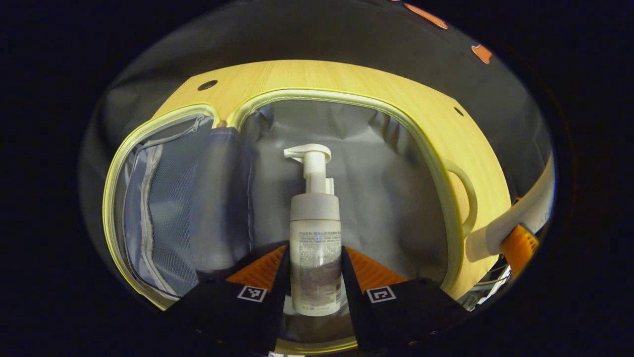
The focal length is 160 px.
Input: Is the suitcase @ 448,208 out past 20 cm from the camera?
Output: no
Input: What's the z-distance of the surface at 389,272 from the camera?
Output: 8.6 cm from the camera.
Input: camera to the surface at 442,191 distance pls
Output: I'd say 11.8 cm.
Input: Of the surface at 430,168 and the surface at 315,62, which has the smaller depth?
Output: The surface at 430,168 is in front.
Input: Camera distance of the surface at 245,146?
Output: The depth is 14.8 cm.
Input: How far does the camera sit from the surface at 242,128?
Output: Around 14.6 cm.
Input: What is the distance between the camera and the surface at 352,67?
Output: It's about 36.9 cm away.
